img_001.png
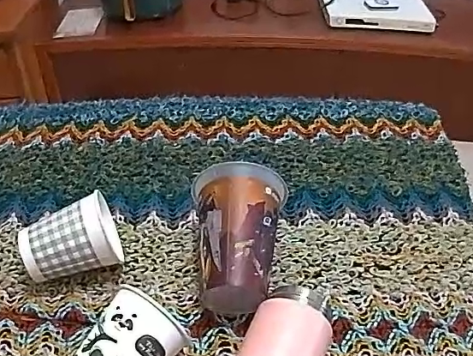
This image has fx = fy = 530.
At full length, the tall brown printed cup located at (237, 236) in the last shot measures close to 0.14 m.
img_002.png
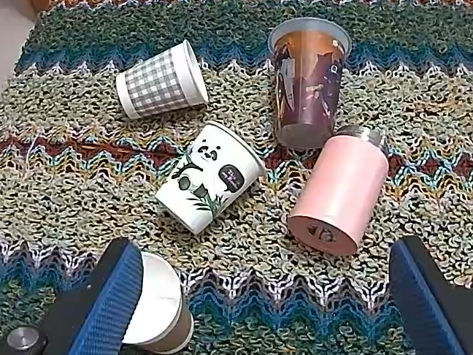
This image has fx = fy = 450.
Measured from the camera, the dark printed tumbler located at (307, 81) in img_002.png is 0.43 m away.
